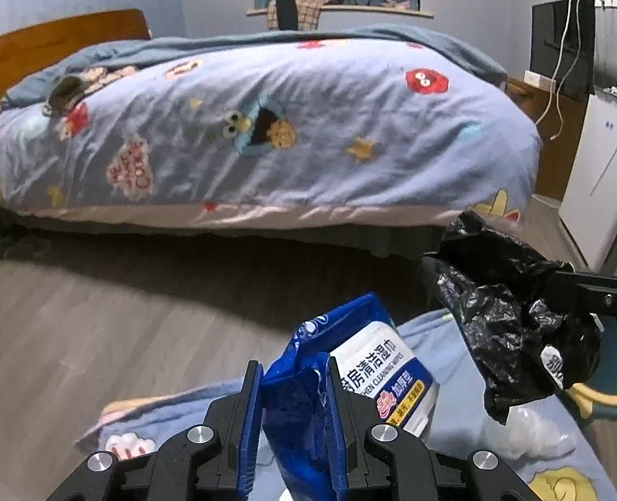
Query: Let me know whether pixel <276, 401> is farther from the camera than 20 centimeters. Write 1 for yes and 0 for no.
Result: 0
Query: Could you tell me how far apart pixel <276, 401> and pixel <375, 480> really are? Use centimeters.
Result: About 6.4 centimeters apart.
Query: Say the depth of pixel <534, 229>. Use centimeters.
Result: The depth is 105.2 centimeters.
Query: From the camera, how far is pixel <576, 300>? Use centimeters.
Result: It's roughly 12.3 centimeters from the lens.
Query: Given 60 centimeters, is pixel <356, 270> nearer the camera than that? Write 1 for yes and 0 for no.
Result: 0
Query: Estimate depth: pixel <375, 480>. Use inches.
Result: Looks like 2.4 inches.
